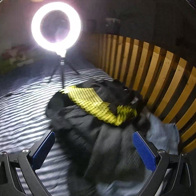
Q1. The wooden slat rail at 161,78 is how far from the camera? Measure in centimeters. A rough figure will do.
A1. Roughly 27 centimeters.

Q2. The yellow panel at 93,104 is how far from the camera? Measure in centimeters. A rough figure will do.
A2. Roughly 24 centimeters.

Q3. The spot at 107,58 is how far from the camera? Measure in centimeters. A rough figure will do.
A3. Roughly 52 centimeters.

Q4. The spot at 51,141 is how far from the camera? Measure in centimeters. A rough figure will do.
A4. Roughly 9 centimeters.

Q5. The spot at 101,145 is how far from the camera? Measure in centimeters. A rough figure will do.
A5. Roughly 15 centimeters.

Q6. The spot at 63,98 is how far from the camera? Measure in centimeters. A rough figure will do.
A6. Roughly 28 centimeters.

